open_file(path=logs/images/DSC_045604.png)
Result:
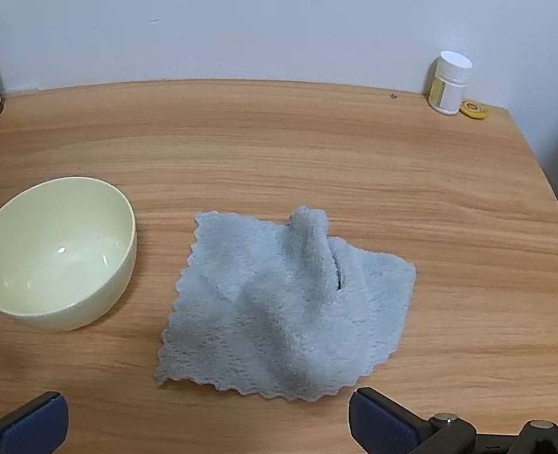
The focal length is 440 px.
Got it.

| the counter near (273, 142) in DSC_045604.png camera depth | 43.6 centimetres |
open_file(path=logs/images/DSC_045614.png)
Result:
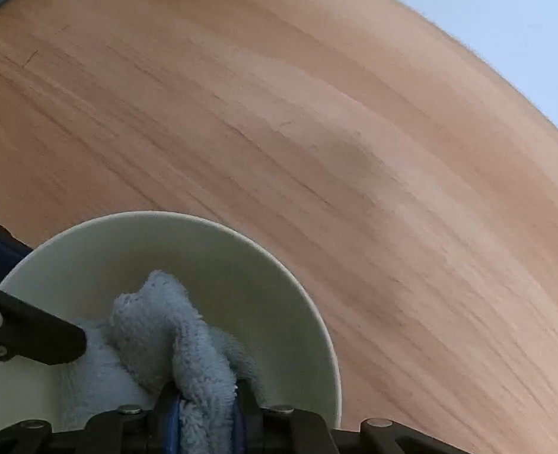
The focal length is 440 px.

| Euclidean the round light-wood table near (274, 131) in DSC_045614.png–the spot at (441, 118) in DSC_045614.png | 10.8 centimetres |
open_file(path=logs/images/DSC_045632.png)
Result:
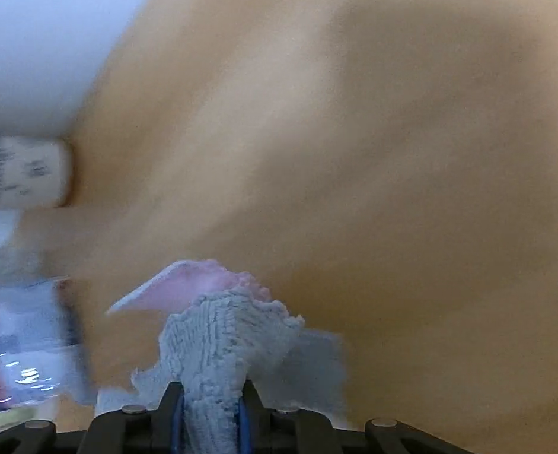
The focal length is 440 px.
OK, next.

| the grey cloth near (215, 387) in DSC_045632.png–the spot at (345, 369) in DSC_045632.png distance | 8.6 centimetres |
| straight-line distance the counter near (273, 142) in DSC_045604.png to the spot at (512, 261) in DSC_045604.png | 25.1 centimetres |
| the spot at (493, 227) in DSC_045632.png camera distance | 14.9 centimetres |
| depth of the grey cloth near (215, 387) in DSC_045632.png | 11.6 centimetres |
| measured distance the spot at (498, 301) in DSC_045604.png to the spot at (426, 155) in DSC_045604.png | 17.2 centimetres |
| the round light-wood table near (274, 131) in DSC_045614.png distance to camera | 23.2 centimetres |
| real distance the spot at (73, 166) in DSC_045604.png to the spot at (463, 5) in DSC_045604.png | 45.4 centimetres |
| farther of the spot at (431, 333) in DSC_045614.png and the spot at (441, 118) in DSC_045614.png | The spot at (441, 118) in DSC_045614.png |
